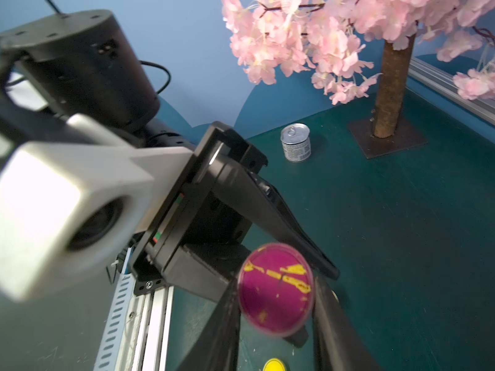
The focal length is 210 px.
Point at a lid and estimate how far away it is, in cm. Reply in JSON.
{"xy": [295, 133], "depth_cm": 53.8}
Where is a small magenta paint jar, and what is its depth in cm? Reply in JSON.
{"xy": [277, 290], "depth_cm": 8.2}
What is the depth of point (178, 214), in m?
0.128
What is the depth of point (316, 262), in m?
0.128
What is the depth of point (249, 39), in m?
0.300
